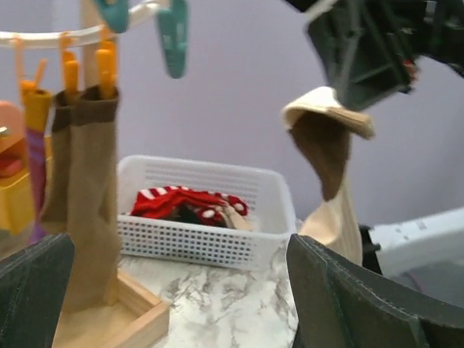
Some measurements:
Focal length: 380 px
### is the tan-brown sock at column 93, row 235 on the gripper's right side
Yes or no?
No

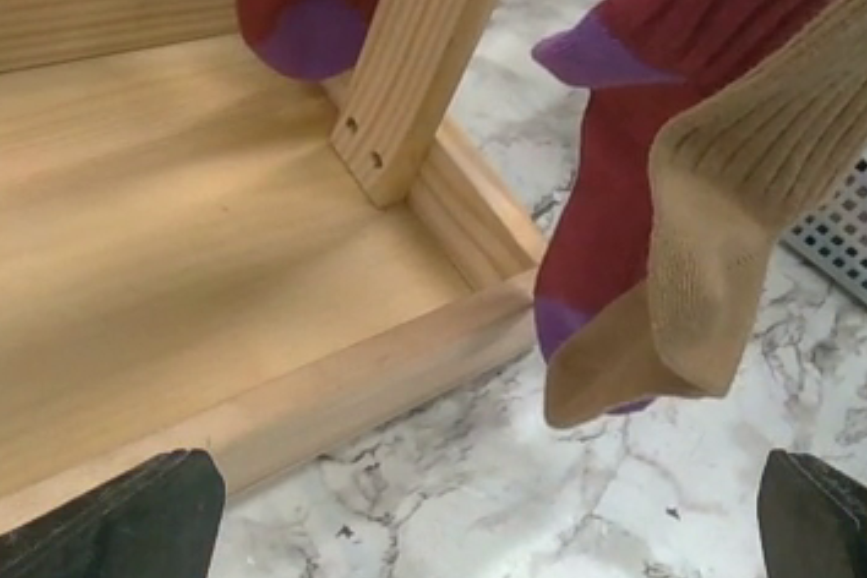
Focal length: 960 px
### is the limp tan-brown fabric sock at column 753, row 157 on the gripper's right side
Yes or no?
Yes

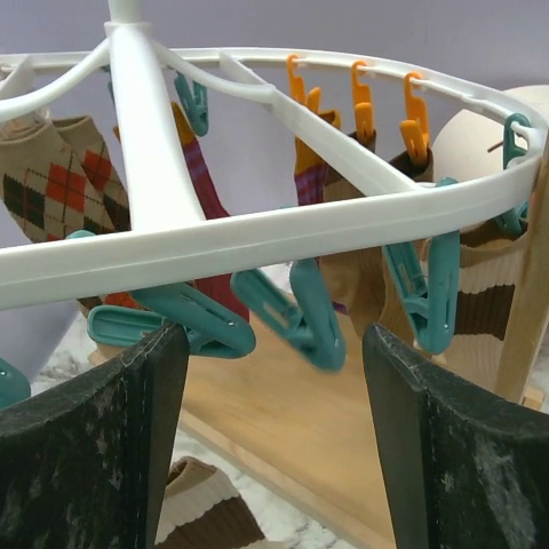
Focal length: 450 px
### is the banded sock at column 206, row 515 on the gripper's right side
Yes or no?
No

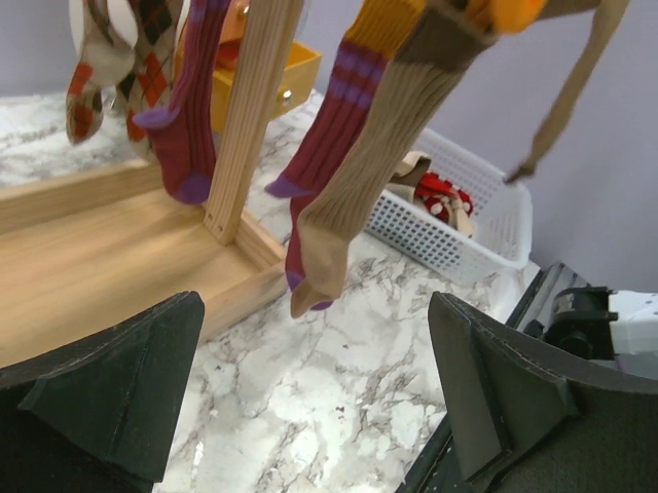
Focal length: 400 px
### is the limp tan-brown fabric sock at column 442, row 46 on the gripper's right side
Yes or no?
Yes

